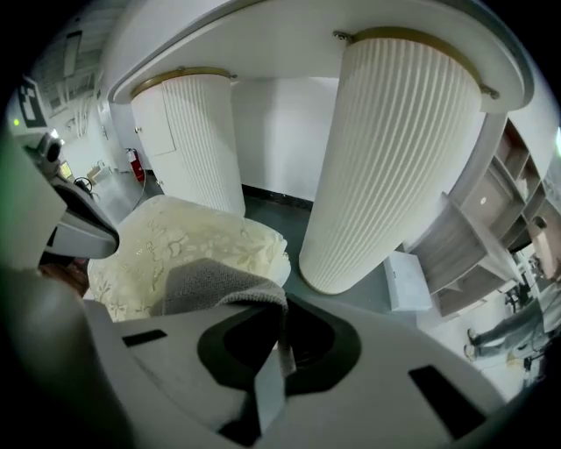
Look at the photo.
**Question:** Work out which of the surface at x=272, y=201 and the surface at x=351, y=184 is closer to the camera.
A: the surface at x=272, y=201
B: the surface at x=351, y=184
**Answer:** B

**Question:** does the surface at x=371, y=171 sit further than 0.09 metres away from the lens
A: No
B: Yes
**Answer:** B

**Question:** Nearer to camera: the surface at x=391, y=195, or the surface at x=217, y=129?
A: the surface at x=391, y=195
B: the surface at x=217, y=129
**Answer:** A

**Question:** From the camera's point of view, is the surface at x=363, y=255 or the surface at x=323, y=105 farther away?
A: the surface at x=363, y=255
B: the surface at x=323, y=105
**Answer:** B

